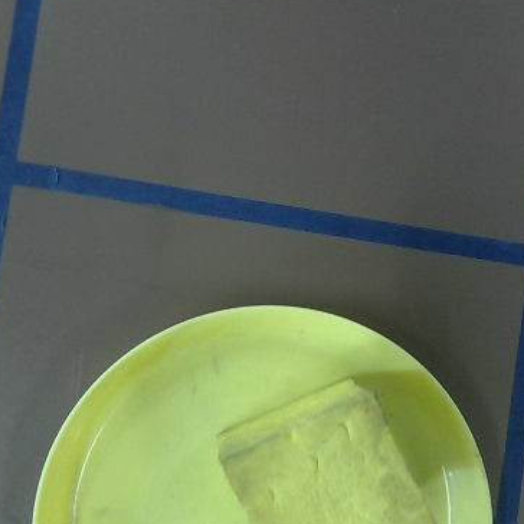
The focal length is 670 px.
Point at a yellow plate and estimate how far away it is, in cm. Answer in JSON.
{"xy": [134, 487], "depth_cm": 27.7}
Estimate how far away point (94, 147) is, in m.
0.281
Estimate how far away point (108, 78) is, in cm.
28.2
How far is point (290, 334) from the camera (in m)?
0.278
